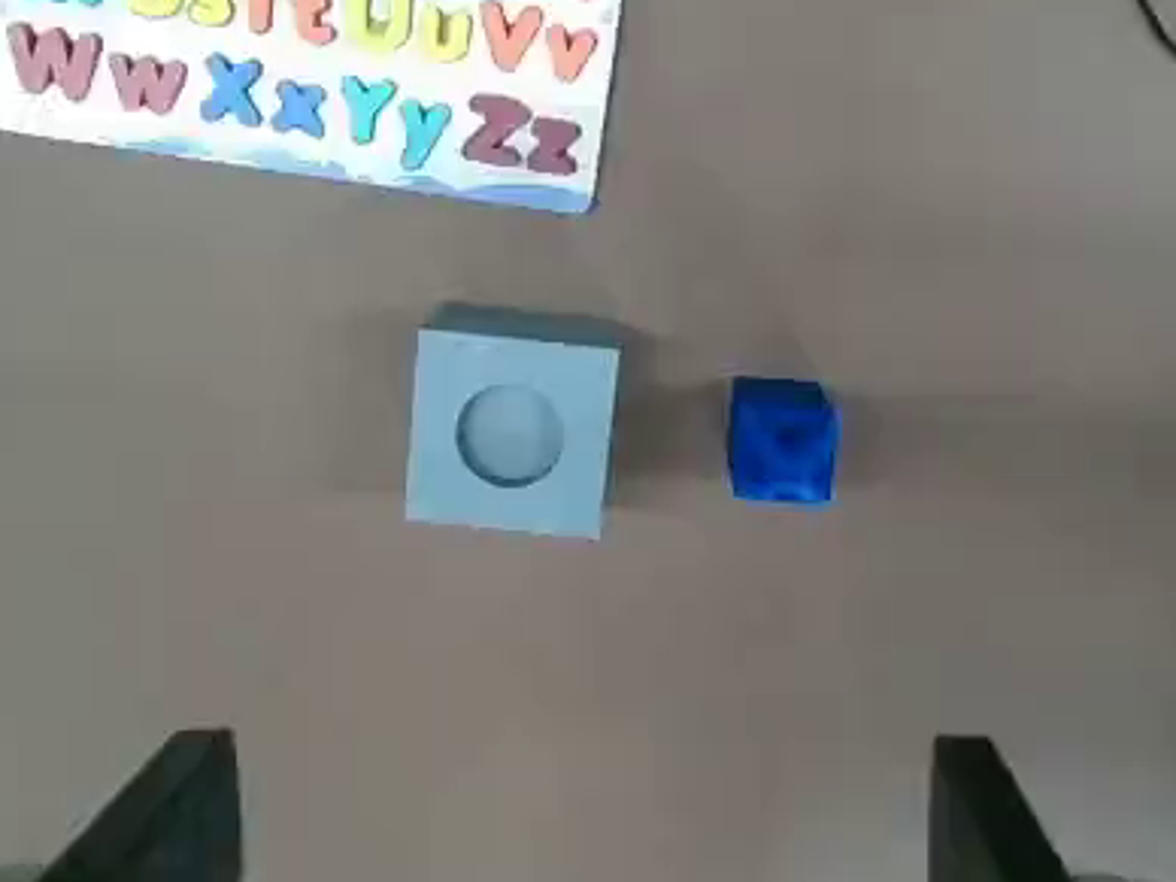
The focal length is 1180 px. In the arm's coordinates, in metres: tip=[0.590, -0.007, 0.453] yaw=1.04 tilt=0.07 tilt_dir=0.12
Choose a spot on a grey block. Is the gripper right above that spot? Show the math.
Grey block: at (513, 431)
Where the gripper would land: (613, 308)
Error right in the picture ≈ -0.046 m
Error up in the picture ≈ -0.048 m
Picture right, in the arm's axes = (cos(yaw), sin(yaw)) = (cos(1.04), sin(1.04)) = (0.506, 0.862)
Picture up, in the arm's axes = (-sin(yaw), cos(yaw)) = (-0.862, 0.506)
Move = error right · picture right + error up · picture up = -0.046 · (0.506, 0.862) + (-0.048) · (-0.862, 0.506) = (0.018, -0.064) m
Target = tip + move = (0.590, -0.007) + (0.018, -0.064) = (0.608, -0.071) m
Distance to move = √(0.018² + (-0.064)²) = 0.066 m
Lined up (within 0.02 m)? 0.066 ≥ 0.02, so no
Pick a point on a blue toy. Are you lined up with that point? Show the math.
Blue toy: at (780, 447)
Where the gripper would land: (613, 308)
Error right in the picture ≈ 0.076 m
Error up in the picture ≈ -0.055 m
Picture right, in the arm's axes = (cos(yaw), sin(yaw)) = (cos(1.04), sin(1.04)) = (0.506, 0.862)
Picture up, in the arm's axes = (-sin(yaw), cos(yaw)) = (-0.862, 0.506)
Move = error right · picture right + error up · picture up = 0.076 · (0.506, 0.862) + (-0.055) · (-0.862, 0.506) = (0.086, 0.038) m
Target = tip + move = (0.590, -0.007) + (0.086, 0.038) = (0.676, 0.031) m
Distance to move = √(0.086² + 0.038²) = 0.094 m
Lined up (within 0.02 m)? 0.094 ≥ 0.02, so no
